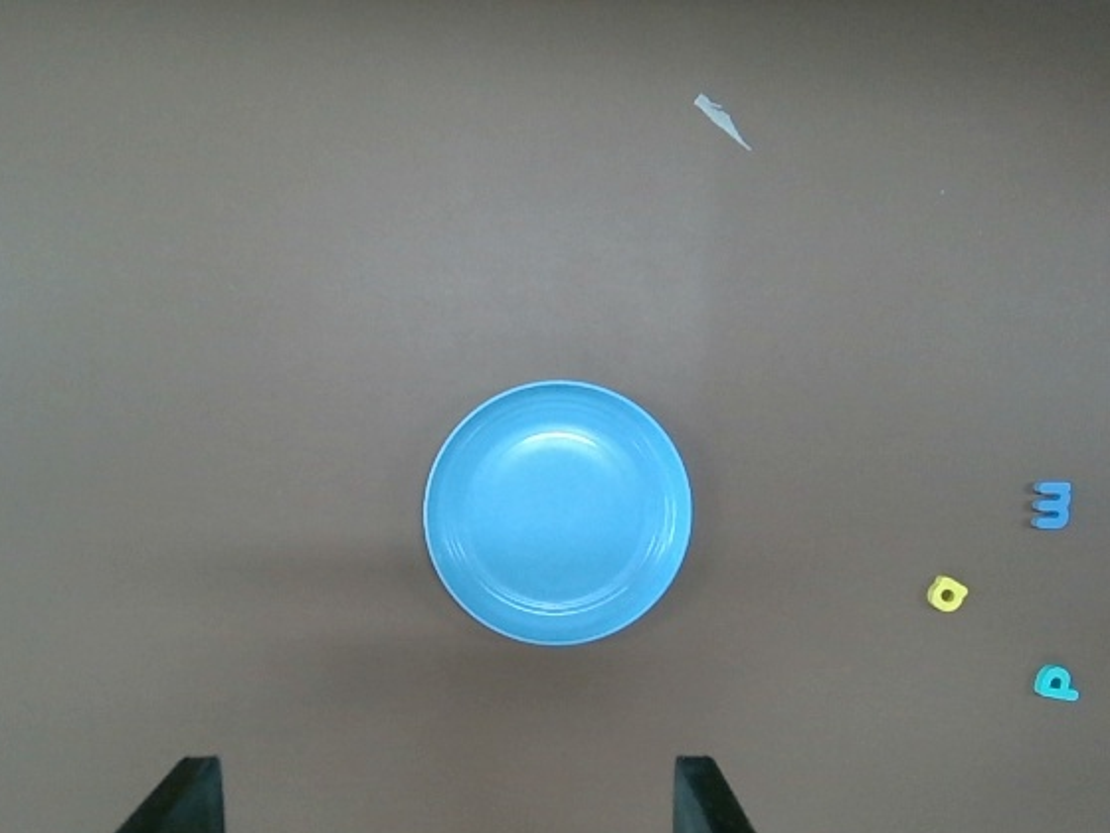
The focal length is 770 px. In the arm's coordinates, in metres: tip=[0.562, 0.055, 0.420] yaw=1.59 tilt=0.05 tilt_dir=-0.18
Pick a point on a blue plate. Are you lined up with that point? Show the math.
Blue plate: pixel (556, 505)
Going straight down, the gripper lands at: (491, 488)
Gap right in the picture ≈ 0.050 m
Gap up in the picture ≈ -0.014 m
Picture right, in the arm's axes = (cos(yaw), sin(yaw)) = (cos(1.59), sin(1.59)) = (-0.019, 1.000)
Picture up, in the arm's axes = (-sin(yaw), cos(yaw)) = (-1.000, -0.019)
Move = gap right · picture right + gap up · picture up = 0.050 · (-0.019, 1.000) + (-0.014) · (-1.000, -0.019) = (0.013, 0.050) m
New position = tip + move = (0.562, 0.055) + (0.013, 0.050) = (0.575, 0.105) m
Length of the move = √(0.013² + 0.050²) = 0.052 m
Lined up (within 0.02 m)? 0.052 ≥ 0.02, so no
